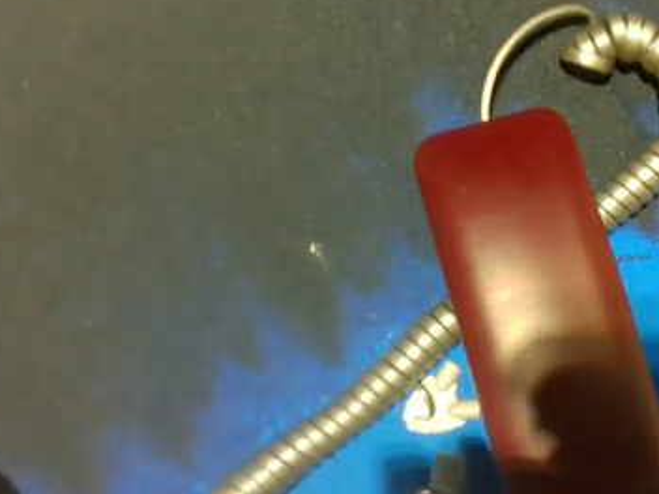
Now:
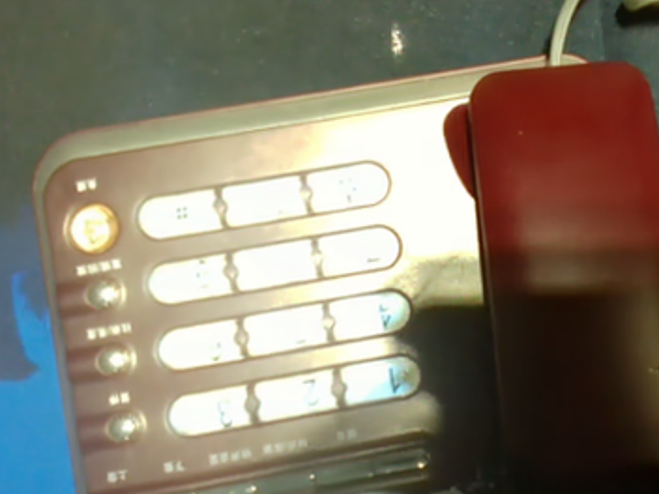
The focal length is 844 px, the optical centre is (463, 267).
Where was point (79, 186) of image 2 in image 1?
out of view
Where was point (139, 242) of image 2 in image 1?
out of view
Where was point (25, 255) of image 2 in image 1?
out of view
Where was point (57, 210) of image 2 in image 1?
out of view
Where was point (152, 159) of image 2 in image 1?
out of view
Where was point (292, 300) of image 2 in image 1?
out of view
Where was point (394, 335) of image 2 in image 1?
out of view
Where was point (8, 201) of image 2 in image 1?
out of view
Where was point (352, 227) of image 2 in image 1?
out of view
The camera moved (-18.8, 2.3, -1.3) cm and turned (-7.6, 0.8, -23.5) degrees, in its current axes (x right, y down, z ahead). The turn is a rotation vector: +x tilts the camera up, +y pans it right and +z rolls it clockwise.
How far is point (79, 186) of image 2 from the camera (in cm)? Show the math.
In image 1: out of view, so can't triangulate
Depth ≈ 23.5 cm
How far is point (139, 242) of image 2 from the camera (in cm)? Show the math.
In image 1: out of view, so can't triangulate
Depth ≈ 23.5 cm
